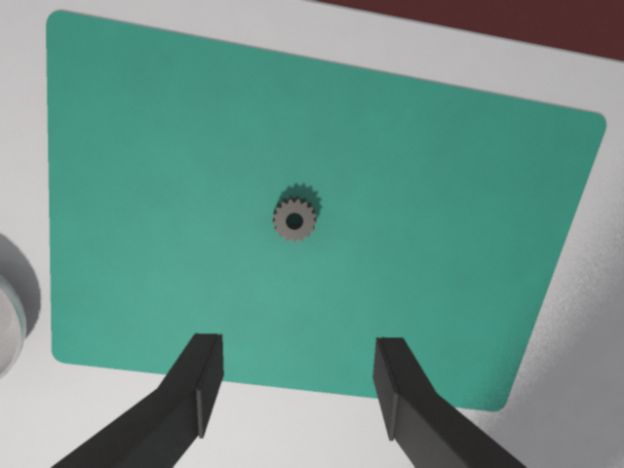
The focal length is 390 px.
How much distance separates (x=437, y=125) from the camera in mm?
316

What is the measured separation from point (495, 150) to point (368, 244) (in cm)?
13.3

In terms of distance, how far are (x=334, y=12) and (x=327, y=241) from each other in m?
0.181

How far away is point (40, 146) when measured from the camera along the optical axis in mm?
309

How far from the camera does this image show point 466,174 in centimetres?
32.9

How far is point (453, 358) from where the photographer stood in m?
0.380

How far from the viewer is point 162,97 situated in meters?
0.301

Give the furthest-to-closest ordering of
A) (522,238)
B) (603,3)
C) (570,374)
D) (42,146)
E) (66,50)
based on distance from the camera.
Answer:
(603,3), (570,374), (522,238), (42,146), (66,50)

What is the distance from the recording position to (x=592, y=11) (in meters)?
0.896

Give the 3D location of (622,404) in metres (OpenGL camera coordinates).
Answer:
(0.329, -0.180, -0.408)

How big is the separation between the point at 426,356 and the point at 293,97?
271 millimetres

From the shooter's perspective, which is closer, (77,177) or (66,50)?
(66,50)

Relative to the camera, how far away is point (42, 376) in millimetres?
367

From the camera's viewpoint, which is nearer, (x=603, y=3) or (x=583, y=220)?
(x=583, y=220)

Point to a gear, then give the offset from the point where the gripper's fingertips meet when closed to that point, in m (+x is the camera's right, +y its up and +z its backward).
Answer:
(297, 227), offset (-0.008, 0.042, -0.205)

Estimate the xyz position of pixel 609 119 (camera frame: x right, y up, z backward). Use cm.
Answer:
(25.0, 9.6, -32.3)

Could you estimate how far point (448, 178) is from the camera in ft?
1.080

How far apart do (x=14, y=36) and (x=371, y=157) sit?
286mm
